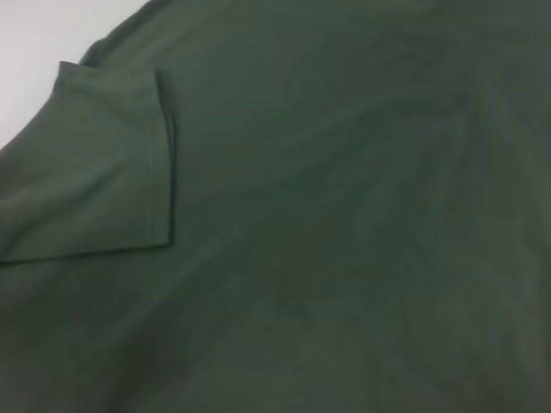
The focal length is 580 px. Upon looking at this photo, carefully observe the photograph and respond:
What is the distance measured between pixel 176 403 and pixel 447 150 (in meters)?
0.240

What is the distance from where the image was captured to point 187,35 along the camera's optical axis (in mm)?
537

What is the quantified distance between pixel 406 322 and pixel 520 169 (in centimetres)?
13.0

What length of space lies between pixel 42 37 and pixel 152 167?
23.7 cm

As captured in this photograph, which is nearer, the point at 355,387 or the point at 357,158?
the point at 355,387

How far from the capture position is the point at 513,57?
0.438 m

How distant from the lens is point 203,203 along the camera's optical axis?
0.422 meters

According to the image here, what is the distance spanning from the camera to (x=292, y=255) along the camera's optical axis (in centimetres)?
38.1

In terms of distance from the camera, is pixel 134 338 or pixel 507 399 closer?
pixel 507 399

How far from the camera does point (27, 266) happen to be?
0.422 metres

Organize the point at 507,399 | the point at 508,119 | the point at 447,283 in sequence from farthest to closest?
the point at 508,119 > the point at 447,283 > the point at 507,399

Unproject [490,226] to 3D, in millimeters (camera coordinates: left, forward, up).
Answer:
(-132, 363, -12)

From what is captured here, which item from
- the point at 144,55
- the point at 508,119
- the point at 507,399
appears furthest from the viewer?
the point at 144,55

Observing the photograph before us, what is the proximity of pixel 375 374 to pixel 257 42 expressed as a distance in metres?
0.307

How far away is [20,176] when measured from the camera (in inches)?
18.52

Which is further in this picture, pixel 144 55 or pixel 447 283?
pixel 144 55

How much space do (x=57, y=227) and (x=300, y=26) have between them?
0.263 meters

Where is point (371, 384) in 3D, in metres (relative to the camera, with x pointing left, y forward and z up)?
(-0.053, 0.324, -0.098)

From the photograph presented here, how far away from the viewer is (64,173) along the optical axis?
1.521 ft

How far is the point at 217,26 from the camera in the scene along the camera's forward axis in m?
0.534

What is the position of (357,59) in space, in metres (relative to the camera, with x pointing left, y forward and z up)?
(-0.066, 0.471, 0.119)

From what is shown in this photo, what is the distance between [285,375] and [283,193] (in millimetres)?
130

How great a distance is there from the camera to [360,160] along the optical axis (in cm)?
41.3
